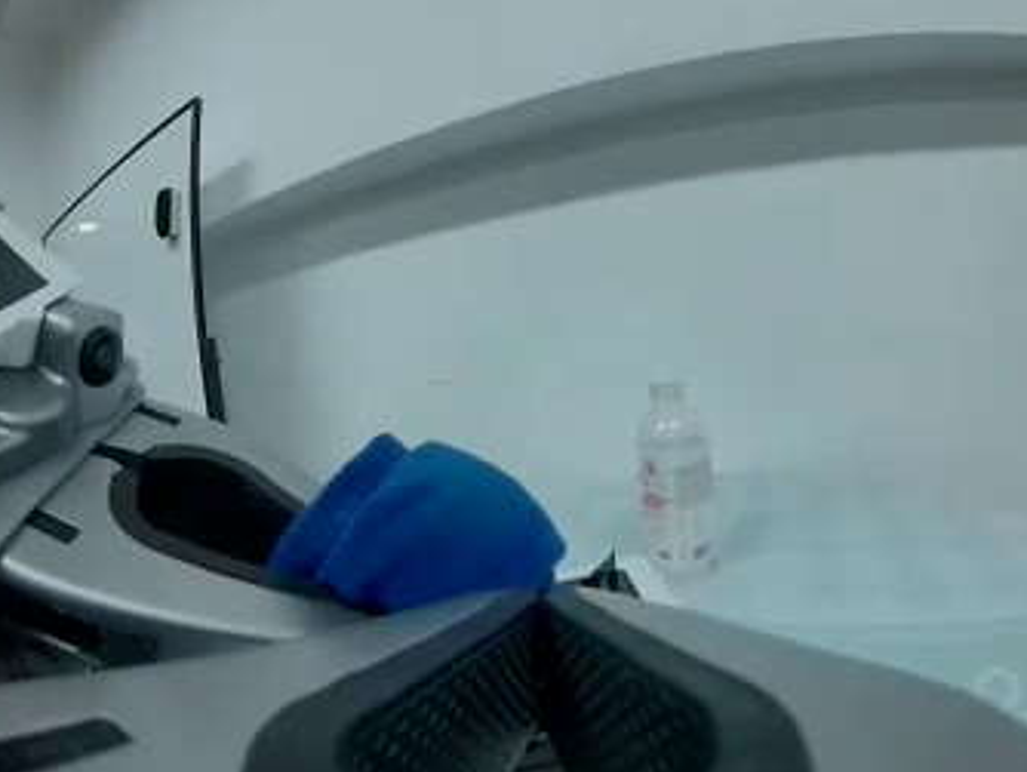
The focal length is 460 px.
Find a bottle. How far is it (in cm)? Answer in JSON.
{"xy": [678, 465], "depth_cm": 48.2}
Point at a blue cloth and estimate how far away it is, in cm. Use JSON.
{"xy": [422, 527], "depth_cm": 10.8}
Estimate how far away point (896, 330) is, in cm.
74.0
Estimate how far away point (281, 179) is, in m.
0.954
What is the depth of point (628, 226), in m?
0.880
